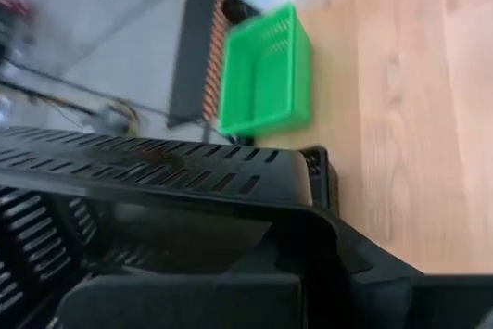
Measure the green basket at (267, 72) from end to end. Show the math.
Real size ≈ 15.3 cm
Endpoints: (265, 14), (265, 132)
Size in the image = 132 − 14 = 118 px
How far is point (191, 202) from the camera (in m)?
0.083
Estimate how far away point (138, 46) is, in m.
2.886
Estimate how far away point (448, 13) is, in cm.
30.9
